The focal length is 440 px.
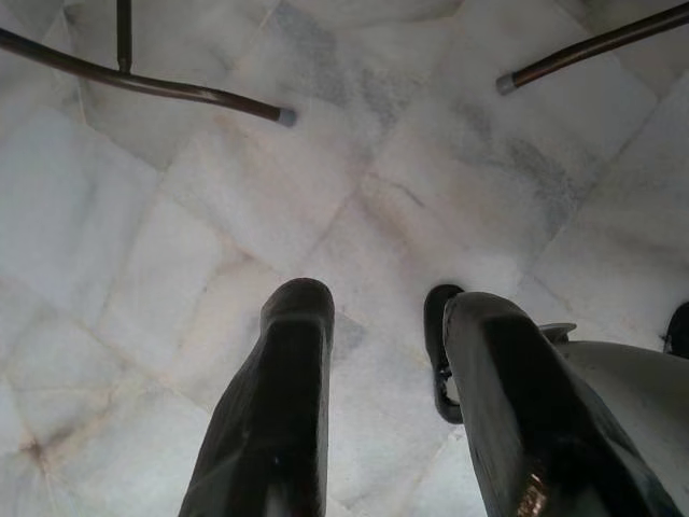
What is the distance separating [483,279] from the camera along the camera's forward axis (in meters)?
0.62

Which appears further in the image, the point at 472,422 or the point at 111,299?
the point at 111,299

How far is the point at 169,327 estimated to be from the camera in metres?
0.67

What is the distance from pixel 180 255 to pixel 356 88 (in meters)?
0.37

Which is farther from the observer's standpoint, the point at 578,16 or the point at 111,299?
the point at 111,299

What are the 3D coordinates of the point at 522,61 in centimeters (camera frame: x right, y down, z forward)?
(24.7, -27.4, 61.9)

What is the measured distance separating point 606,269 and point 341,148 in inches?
16.21

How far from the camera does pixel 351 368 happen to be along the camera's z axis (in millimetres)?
636

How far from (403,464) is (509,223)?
37.6 centimetres

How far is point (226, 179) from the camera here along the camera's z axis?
667 millimetres

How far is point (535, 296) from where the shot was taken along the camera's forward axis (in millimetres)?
614

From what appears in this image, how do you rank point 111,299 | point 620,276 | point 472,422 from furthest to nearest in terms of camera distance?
point 111,299 > point 620,276 > point 472,422

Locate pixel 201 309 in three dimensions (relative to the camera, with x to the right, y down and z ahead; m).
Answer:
(-0.223, 0.083, 0.667)

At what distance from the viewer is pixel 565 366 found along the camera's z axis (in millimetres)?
69

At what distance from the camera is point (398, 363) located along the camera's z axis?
2.061 ft

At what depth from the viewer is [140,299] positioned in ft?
2.23

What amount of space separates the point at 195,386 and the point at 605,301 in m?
0.61

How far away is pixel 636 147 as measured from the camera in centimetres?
60.4

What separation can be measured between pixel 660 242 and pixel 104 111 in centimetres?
85.1

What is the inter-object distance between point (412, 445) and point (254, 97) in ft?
1.85

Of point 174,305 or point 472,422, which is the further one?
point 174,305

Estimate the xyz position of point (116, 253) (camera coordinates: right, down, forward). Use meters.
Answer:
(-0.364, -0.002, 0.688)

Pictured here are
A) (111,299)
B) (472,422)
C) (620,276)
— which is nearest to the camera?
(472,422)
